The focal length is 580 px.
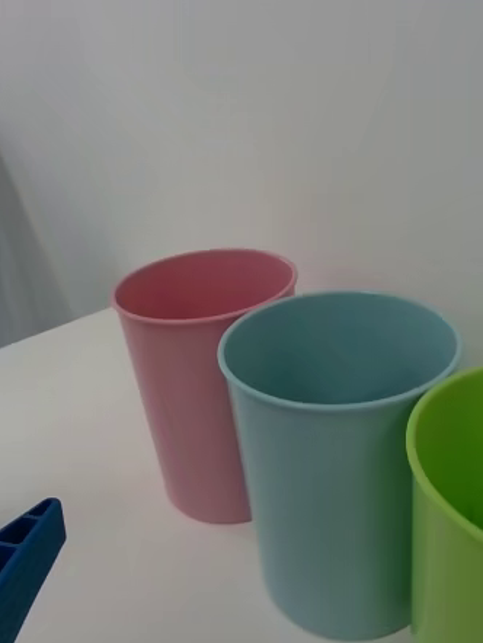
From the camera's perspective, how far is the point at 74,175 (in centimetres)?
110.1

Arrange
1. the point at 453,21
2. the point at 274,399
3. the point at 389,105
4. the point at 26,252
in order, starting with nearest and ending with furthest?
the point at 274,399, the point at 453,21, the point at 389,105, the point at 26,252

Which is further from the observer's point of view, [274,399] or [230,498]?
[230,498]

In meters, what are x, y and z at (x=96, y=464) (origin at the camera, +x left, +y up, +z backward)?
(0.162, -0.161, -0.644)

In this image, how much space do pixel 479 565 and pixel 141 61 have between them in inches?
29.97

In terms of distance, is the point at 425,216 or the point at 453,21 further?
the point at 425,216

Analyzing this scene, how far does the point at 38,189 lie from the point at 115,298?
87.8cm

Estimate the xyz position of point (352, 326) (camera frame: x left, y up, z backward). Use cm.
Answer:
(-9.0, -0.5, -46.0)

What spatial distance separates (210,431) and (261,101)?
0.373 metres

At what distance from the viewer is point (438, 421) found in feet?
1.053

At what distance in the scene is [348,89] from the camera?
0.540m

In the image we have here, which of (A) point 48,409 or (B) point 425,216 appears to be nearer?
(B) point 425,216

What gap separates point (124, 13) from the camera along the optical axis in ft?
2.588

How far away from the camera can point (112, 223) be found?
1.043 meters

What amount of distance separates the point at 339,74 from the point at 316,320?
24.6 cm

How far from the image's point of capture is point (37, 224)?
1.351 metres

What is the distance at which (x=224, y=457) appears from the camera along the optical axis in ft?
1.638

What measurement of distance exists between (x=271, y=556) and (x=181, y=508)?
0.159 meters

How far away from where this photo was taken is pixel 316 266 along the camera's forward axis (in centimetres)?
66.3

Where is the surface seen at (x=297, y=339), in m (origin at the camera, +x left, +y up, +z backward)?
(-0.046, -0.015, -0.466)

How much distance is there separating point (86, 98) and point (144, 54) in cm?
20.9

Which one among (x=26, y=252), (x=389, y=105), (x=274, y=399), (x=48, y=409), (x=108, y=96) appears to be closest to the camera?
(x=274, y=399)

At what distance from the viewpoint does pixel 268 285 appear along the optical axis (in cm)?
56.1
